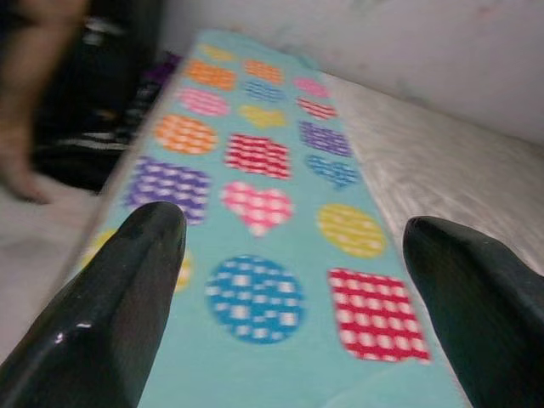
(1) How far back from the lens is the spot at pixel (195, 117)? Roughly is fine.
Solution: 73 cm
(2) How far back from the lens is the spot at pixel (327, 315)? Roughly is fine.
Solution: 46 cm
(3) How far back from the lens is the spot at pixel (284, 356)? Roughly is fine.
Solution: 39 cm
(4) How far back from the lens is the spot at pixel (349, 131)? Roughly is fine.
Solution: 97 cm
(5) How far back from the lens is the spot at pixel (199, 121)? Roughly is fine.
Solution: 73 cm
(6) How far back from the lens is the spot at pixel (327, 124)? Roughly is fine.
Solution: 95 cm
